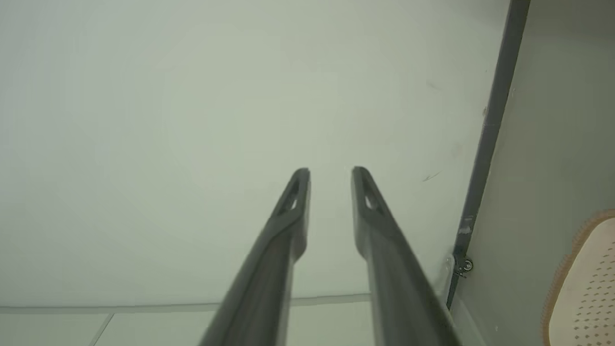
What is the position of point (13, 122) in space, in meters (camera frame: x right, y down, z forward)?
(-0.753, -0.132, 0.716)

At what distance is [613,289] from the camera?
1.254 feet

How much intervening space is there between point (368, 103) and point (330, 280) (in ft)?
2.19

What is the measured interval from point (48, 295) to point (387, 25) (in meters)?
1.50

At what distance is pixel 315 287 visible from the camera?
3.447 ft

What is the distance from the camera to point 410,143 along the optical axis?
76.7cm

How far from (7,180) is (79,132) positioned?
318 mm

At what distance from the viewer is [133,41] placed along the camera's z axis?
636mm

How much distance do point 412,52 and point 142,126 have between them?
0.69 m

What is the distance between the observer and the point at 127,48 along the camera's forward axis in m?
0.64

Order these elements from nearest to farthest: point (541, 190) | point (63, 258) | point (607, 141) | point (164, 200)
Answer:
point (607, 141), point (541, 190), point (164, 200), point (63, 258)

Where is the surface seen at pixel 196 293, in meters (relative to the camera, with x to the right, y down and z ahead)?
(-0.414, 0.450, 1.030)

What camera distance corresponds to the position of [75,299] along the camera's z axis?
1.07 m

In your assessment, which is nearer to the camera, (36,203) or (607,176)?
(607,176)

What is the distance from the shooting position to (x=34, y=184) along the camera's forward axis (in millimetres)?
809

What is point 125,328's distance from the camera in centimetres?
96.3

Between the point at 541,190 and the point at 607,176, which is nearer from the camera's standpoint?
the point at 607,176

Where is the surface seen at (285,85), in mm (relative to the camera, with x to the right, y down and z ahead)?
(-52, -210, 693)

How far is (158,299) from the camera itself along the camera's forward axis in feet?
3.45

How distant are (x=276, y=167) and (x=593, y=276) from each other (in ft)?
2.26

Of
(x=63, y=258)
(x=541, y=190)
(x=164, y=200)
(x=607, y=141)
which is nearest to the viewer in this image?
(x=607, y=141)

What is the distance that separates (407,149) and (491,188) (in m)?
0.28

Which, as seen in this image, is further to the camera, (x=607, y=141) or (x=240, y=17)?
(x=240, y=17)
